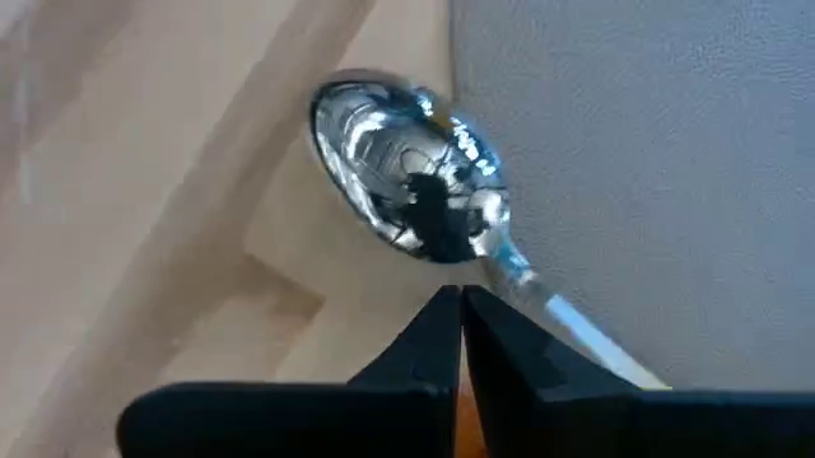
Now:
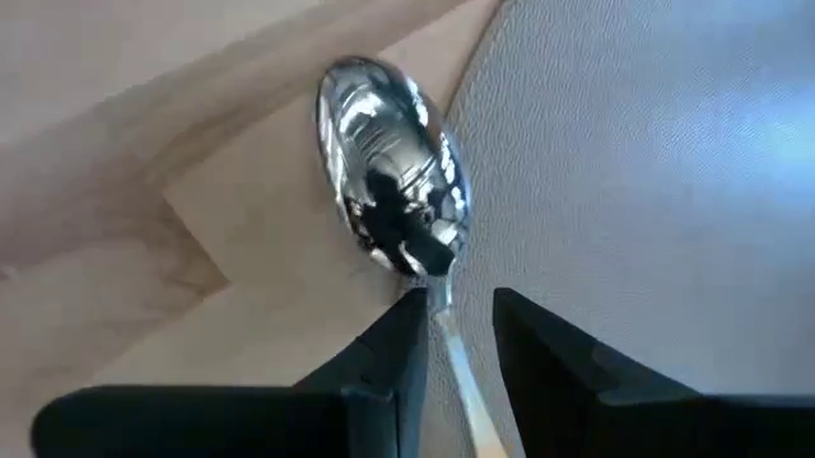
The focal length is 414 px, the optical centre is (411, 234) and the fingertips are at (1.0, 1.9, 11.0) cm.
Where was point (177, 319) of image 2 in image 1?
[297, 342]
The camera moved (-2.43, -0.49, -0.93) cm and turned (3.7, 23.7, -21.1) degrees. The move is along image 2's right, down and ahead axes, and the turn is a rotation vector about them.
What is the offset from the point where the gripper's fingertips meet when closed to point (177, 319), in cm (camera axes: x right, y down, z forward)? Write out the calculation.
Match in image 1: (297, 342)
Lens distortion: small
Without the rotation = (297, 342) rotated by (-3.7, -23.7, 21.1) degrees = (23, 304)
Disparity in x = 23 - 177 = -154 px
Pixels from centre = 23 - 411 = -388 px
Depth = (focal length × move right - pixels from centre × move ahead) / disparity = (414 × (-2.43) - (-388) × (-0.93)) / (-154) = (-1006.02 - 360.84) / (-154) = -1366.86 / (-154) = 8.9 cm
Right of the camera = (x - centre x) × depth / focal length = (177 - 411) × 8.9 / 414 = -5.0 cm
Down from the camera = (y - centre y) × depth / focal length = (319 - 234) × 8.9 / 414 = 1.8 cm
From the fingertips = (right, down, depth) - fingertips = (-5.0, 1.8, 8.9) - (1.0, 1.9, 11.0) = (-6.0, -0.1, -2.1) cm
Would the fingertips close on that exact spot? no
